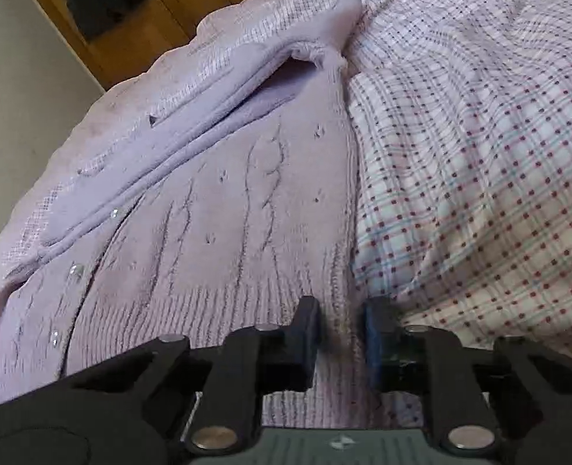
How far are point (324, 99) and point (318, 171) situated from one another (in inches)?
2.58

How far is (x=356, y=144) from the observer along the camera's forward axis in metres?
0.208

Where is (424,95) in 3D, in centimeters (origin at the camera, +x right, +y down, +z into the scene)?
(6.7, -6.8, 20.1)

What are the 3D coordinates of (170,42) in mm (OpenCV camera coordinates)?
(-1105, -1729, 3673)

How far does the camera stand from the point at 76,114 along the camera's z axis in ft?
11.455

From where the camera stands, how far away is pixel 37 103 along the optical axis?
313.5cm

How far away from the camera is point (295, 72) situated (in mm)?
335

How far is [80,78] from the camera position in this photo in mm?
3692

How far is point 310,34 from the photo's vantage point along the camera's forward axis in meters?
0.309

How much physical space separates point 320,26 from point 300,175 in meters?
0.163

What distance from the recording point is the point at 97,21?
3.509 metres

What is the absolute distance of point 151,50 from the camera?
147.07 inches

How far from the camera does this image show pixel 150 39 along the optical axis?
144.83 inches

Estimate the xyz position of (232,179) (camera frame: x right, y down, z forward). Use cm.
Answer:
(-3.3, -3.2, 26.4)

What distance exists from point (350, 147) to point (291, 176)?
36 mm

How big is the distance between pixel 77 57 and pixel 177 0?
4.000 ft
